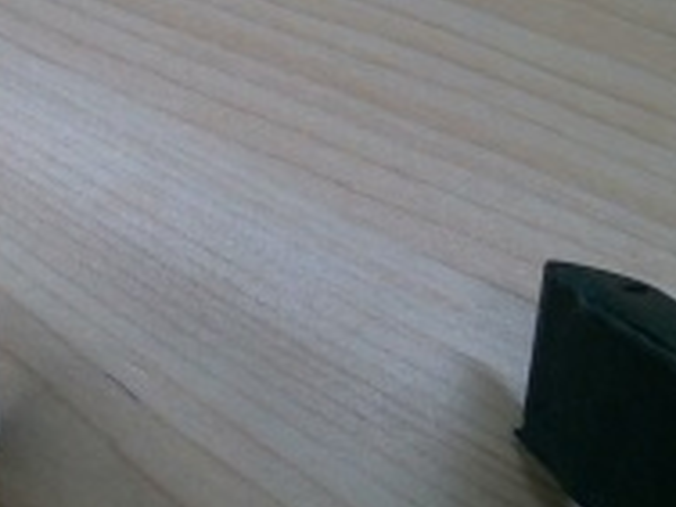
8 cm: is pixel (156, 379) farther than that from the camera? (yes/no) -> Yes.
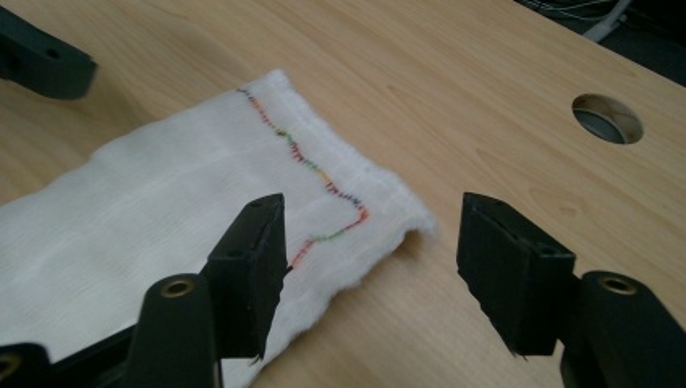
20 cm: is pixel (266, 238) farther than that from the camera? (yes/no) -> No.
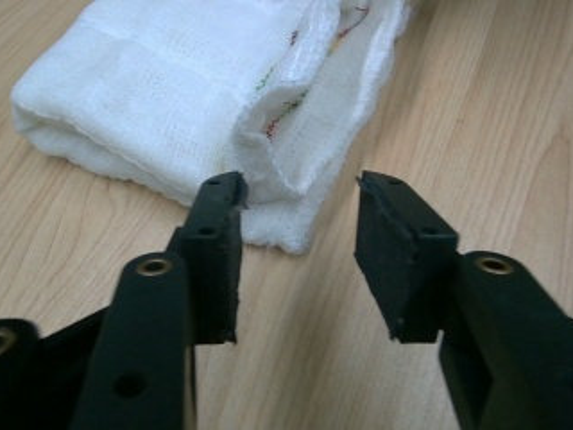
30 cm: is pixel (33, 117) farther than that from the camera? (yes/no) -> No.
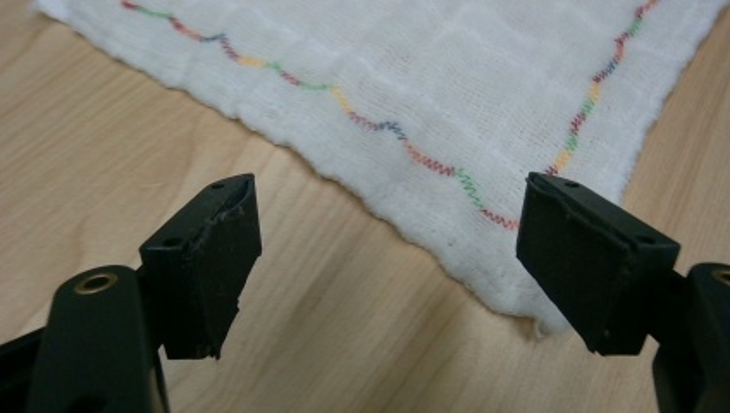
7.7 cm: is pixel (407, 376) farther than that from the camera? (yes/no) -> Yes.
